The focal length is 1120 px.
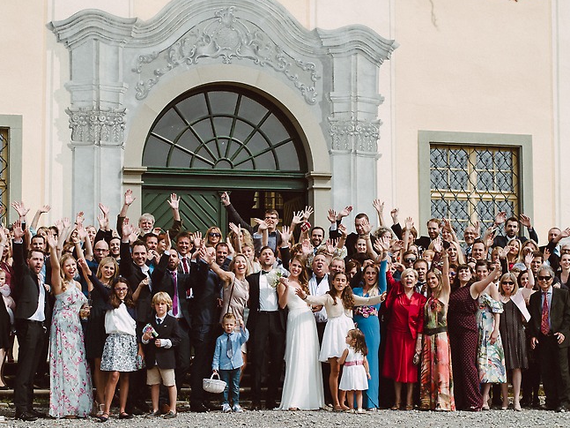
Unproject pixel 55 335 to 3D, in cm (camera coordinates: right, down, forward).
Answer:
(-217, 115, 1054)

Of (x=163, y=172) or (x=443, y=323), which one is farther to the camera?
(x=163, y=172)

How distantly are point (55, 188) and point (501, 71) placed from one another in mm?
6381

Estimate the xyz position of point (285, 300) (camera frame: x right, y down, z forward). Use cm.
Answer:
(0, 87, 1124)

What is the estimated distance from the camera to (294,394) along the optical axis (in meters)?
11.0

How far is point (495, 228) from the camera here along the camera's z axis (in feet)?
45.8

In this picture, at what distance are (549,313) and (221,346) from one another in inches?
140

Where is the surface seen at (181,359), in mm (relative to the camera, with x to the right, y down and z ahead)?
(-997, 1407, 10797)

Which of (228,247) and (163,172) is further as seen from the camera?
(163,172)

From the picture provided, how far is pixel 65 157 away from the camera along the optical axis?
14.4m

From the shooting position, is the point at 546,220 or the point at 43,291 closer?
the point at 43,291

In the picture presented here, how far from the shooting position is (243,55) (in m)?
15.0

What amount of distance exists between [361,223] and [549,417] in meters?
3.11

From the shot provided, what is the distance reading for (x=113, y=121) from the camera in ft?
47.4

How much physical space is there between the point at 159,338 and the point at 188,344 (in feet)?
1.36

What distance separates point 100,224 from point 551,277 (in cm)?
498

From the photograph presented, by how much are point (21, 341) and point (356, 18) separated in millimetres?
7166

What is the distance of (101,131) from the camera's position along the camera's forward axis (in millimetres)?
14398

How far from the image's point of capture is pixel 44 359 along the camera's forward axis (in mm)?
11335

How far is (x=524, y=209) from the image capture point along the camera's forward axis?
15.8 m

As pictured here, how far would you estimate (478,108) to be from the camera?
51.5ft
